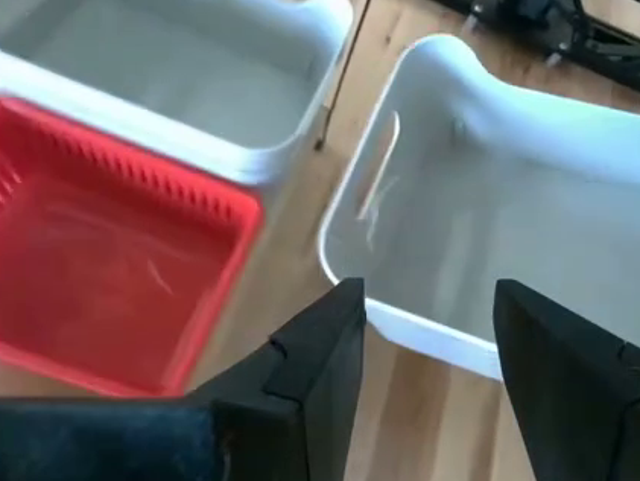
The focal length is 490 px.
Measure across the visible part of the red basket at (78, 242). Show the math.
True size ≈ 12.2 cm
Opposite edges: (17, 363), (107, 137)
Size in pixels = √((107 - 17)² + (363 - 137)²) = 243 px
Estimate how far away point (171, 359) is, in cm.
30.4
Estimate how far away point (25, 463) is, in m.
0.03
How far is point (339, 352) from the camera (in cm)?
7.4
